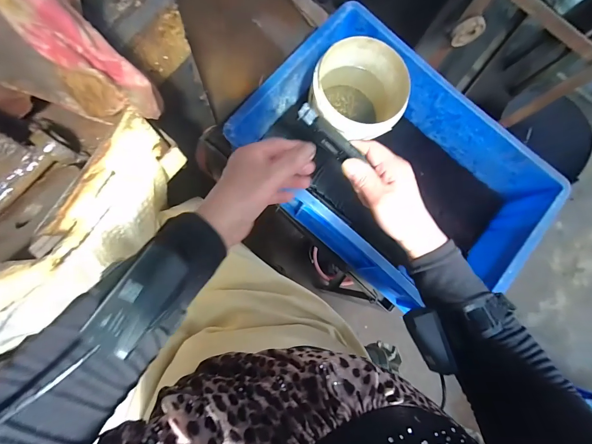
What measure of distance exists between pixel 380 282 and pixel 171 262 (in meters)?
0.494

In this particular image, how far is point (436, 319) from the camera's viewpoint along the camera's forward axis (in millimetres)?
319

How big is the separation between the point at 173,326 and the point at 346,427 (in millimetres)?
155

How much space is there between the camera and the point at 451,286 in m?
0.318

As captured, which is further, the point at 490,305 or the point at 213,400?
the point at 490,305

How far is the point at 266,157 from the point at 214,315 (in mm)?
272

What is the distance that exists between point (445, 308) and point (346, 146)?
204 millimetres

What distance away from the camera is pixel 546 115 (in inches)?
51.71

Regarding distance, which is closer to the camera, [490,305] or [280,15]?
[490,305]

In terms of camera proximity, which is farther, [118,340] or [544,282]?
[544,282]

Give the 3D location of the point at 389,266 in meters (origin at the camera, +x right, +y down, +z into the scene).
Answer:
(0.148, 0.071, 0.480)

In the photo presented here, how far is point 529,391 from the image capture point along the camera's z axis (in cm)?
27.3

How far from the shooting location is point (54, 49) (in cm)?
38.7

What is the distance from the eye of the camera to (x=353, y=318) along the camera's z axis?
1179 millimetres

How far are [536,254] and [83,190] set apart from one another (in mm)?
1705

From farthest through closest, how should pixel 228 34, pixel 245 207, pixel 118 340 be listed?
pixel 228 34
pixel 245 207
pixel 118 340

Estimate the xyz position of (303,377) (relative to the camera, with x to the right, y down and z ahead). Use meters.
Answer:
(0.005, 0.105, 0.202)

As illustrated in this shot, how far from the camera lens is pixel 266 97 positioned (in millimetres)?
521

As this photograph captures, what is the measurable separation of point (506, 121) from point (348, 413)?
1.164m

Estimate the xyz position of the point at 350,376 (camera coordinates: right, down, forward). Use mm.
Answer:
(37, 107, 206)

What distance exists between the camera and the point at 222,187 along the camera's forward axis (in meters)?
0.282

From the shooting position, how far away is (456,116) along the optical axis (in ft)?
1.868

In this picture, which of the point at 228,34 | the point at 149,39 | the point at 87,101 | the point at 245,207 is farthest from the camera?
the point at 228,34
